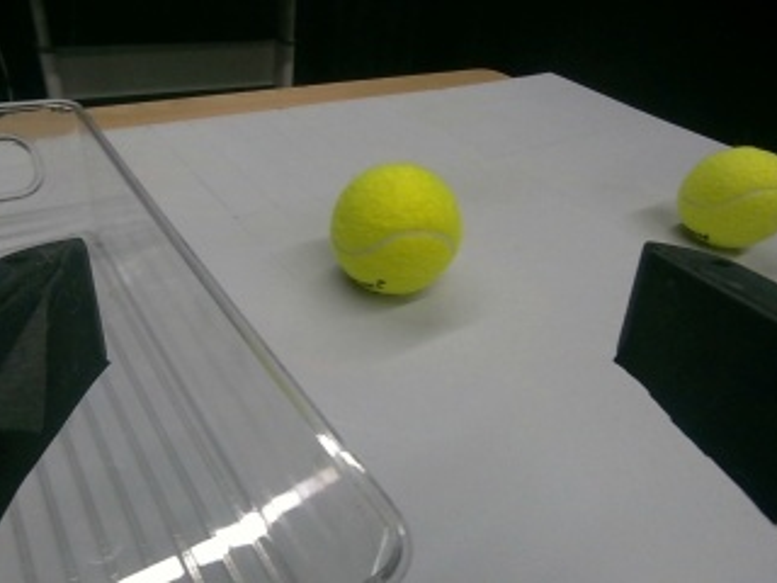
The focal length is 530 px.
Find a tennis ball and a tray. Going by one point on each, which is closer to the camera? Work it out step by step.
Tennis ball: at (396, 222), depth ≈ 24.4 cm
Tray: at (195, 482), depth ≈ 18.4 cm
Comparison: 18.4 < 24.4
Answer: tray
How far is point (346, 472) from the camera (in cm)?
10.9
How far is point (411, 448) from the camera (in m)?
0.207
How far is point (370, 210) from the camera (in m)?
0.247
